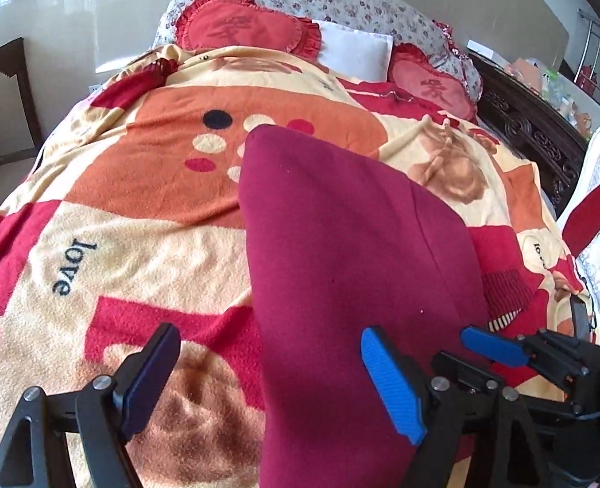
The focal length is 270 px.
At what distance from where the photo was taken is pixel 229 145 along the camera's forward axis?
0.293m

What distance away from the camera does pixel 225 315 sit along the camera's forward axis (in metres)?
0.179

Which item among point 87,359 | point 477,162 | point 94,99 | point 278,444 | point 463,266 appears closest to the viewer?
point 278,444

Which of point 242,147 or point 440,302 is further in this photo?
point 242,147

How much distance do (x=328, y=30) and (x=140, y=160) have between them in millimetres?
778

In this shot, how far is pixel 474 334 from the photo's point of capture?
15.5 centimetres

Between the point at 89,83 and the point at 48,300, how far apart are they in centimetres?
150.2

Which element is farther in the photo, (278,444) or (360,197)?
(360,197)

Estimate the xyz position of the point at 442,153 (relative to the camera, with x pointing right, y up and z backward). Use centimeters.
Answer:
(20.9, 13.0, -33.9)

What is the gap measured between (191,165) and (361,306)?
0.221 metres

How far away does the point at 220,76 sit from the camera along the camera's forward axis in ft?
1.149

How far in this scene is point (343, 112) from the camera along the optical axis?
342 mm

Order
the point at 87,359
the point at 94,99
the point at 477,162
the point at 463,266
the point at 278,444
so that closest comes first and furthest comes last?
the point at 278,444, the point at 87,359, the point at 463,266, the point at 94,99, the point at 477,162

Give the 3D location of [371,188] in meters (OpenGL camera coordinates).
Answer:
(0.055, 0.042, -0.201)

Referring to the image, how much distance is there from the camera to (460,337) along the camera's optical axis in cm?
15.9

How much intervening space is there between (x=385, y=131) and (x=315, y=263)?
27.8cm

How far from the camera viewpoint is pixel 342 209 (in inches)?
7.01

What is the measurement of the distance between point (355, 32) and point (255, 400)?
1.018 metres

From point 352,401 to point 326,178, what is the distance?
0.143 meters

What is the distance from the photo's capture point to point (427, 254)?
18.6cm

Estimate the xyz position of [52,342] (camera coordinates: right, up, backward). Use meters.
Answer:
(-0.171, -0.069, -0.120)

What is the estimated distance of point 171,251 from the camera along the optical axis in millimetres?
203

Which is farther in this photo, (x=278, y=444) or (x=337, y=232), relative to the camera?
(x=337, y=232)
